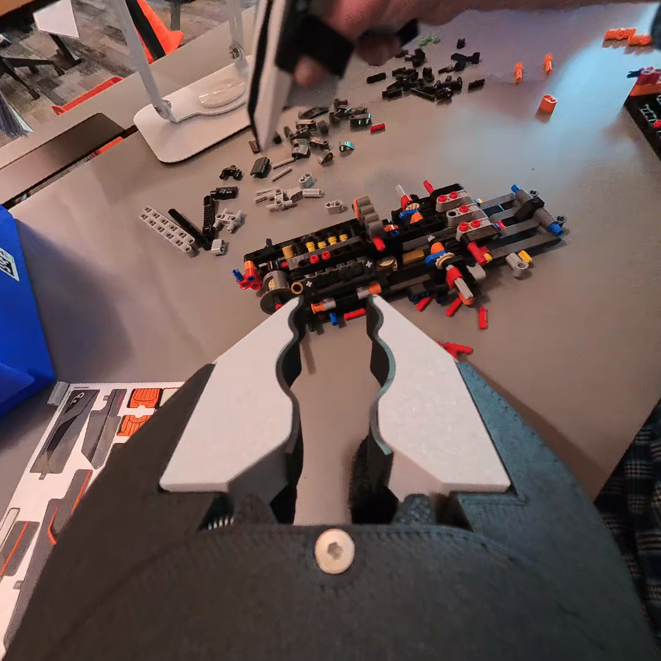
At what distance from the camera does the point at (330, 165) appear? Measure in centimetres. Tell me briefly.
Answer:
Measured from the camera, the point at (330, 165) is 31.3 cm away.
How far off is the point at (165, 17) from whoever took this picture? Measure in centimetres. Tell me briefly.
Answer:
The point at (165, 17) has a depth from the camera of 309.7 cm.
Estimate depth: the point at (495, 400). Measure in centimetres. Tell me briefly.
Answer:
The point at (495, 400) lies at roughly 8.0 cm from the camera.
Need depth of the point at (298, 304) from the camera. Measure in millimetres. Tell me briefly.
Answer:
In camera coordinates, the point at (298, 304) has a depth of 124 mm.
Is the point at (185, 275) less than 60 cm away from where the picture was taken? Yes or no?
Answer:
Yes.
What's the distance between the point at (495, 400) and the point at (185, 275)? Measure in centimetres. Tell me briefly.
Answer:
The distance from the point at (495, 400) to the point at (185, 275) is 26.7 cm.
